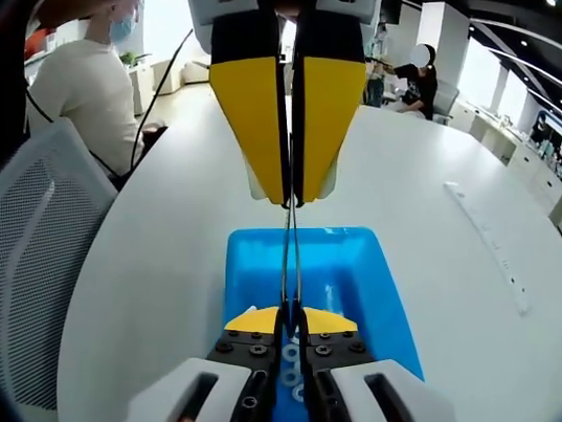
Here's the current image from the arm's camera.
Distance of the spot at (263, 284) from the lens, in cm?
approx. 19.3 cm
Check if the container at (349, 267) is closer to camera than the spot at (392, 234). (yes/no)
yes
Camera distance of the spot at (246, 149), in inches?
approx. 2.5 in
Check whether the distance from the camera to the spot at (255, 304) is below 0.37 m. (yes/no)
yes
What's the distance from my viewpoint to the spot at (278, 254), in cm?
approx. 18.6 cm
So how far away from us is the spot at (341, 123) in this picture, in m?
approx. 0.061 m
